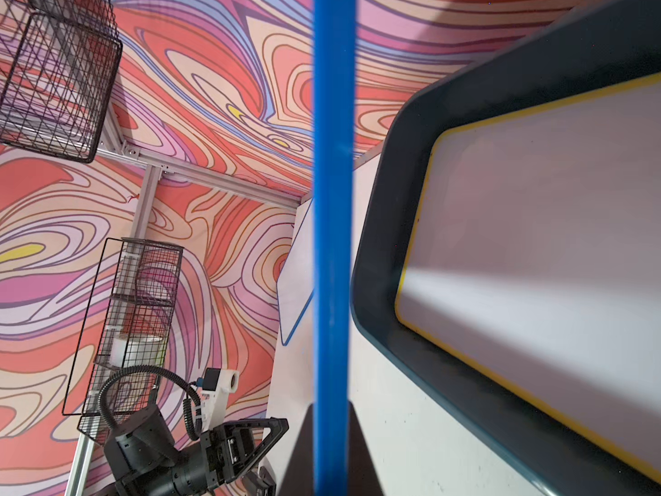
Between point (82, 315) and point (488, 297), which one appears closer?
point (488, 297)

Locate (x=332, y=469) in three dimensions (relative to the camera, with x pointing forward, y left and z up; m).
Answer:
(0.061, 0.000, -0.041)

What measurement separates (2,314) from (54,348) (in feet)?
0.366

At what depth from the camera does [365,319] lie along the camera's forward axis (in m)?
0.339

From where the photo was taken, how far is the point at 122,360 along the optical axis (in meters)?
0.597

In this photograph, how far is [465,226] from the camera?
290mm

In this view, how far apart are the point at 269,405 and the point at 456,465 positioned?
572mm

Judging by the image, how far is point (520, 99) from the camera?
0.258 meters

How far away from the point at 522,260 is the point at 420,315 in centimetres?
12.0

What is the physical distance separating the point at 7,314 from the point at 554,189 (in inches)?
36.59

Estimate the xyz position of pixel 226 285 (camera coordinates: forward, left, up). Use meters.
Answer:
(0.820, 0.277, -0.093)

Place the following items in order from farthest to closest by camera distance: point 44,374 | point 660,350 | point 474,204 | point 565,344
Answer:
point 44,374 > point 474,204 > point 565,344 > point 660,350

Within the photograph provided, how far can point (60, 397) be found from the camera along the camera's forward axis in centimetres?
64.9

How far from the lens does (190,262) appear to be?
0.791 m

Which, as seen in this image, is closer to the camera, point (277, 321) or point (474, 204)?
point (474, 204)

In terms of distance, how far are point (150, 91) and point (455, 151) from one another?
0.523m

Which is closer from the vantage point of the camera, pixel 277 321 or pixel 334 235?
pixel 334 235

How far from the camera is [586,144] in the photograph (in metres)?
0.206

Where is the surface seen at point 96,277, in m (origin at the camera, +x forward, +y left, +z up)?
(0.696, 0.527, -0.062)

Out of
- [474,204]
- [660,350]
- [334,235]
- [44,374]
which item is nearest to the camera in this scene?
[334,235]

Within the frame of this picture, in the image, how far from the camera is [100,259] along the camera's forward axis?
2.297ft

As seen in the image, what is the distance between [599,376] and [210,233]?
2.645ft

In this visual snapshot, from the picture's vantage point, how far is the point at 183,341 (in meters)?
0.766
